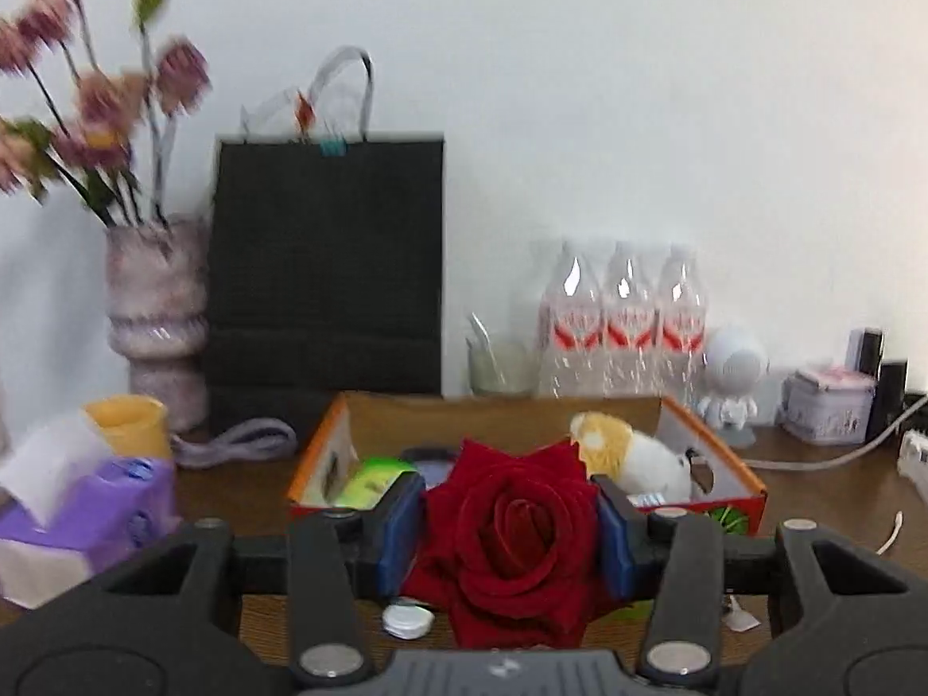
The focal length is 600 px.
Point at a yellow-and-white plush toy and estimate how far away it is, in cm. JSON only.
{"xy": [636, 460], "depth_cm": 49.4}
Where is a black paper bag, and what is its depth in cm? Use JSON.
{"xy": [327, 237], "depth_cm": 57.7}
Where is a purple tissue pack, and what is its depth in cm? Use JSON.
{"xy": [114, 510], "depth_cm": 31.7}
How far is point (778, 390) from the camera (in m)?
0.750
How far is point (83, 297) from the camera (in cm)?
68.5
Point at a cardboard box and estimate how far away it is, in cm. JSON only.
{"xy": [362, 424], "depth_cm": 58.2}
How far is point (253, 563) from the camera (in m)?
0.091
